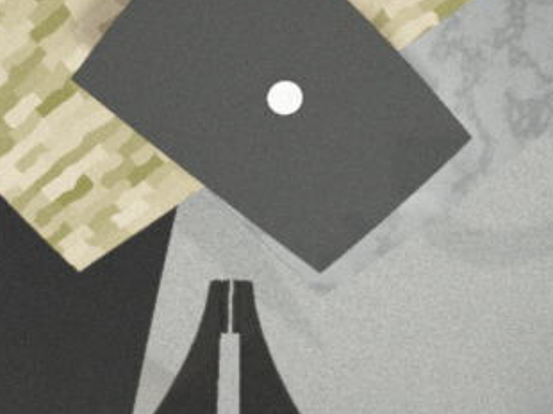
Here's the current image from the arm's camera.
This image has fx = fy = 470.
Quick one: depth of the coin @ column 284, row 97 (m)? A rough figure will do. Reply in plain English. The coin @ column 284, row 97 lies at roughly 0.27 m from the camera.
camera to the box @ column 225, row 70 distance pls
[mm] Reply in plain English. The depth of the box @ column 225, row 70 is 261 mm.
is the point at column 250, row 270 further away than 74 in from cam No.
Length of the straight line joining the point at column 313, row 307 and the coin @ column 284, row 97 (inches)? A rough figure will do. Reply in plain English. The segment joining the point at column 313, row 307 and the coin @ column 284, row 97 has a length of 54 in.
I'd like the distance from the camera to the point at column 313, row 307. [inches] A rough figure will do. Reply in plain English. Seen from the camera, the point at column 313, row 307 lies at a depth of 62 in.
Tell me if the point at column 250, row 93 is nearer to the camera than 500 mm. Yes.
